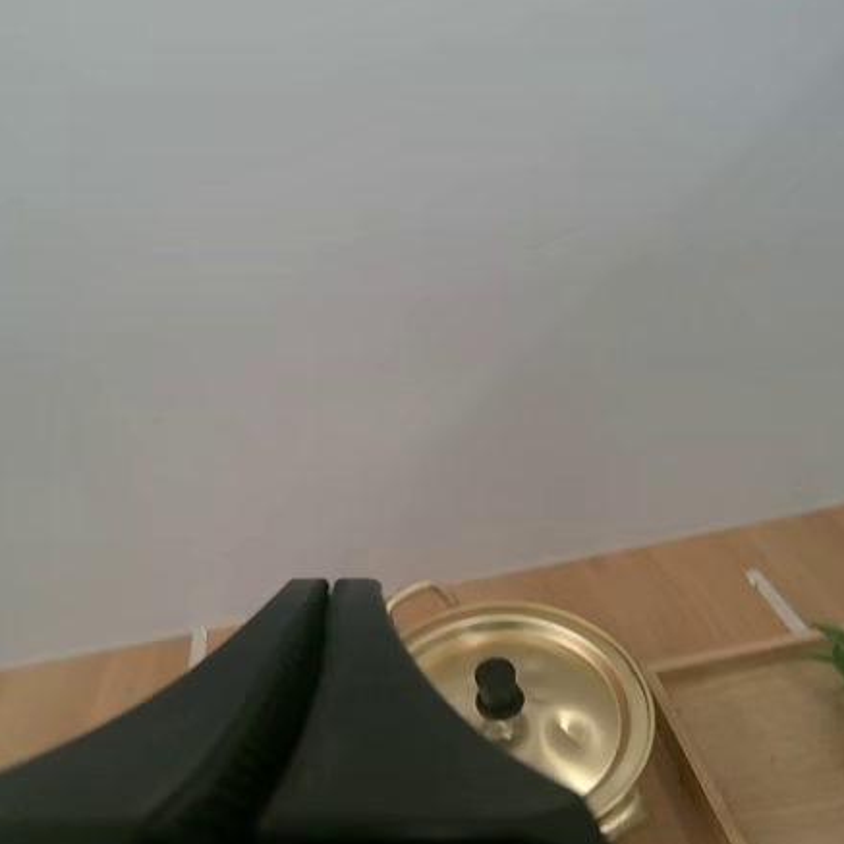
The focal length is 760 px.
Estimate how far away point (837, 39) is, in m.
0.465
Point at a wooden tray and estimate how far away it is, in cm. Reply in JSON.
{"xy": [810, 802], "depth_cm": 39.9}
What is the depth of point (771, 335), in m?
0.568
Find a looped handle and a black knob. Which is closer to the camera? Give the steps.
Looped handle: at (414, 590), depth ~ 57.5 cm
Black knob: at (501, 700), depth ~ 39.2 cm
Compare the depths: 39.2 < 57.5
Answer: black knob
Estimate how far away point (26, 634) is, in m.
0.615
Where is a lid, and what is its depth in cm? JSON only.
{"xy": [547, 686], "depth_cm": 40.8}
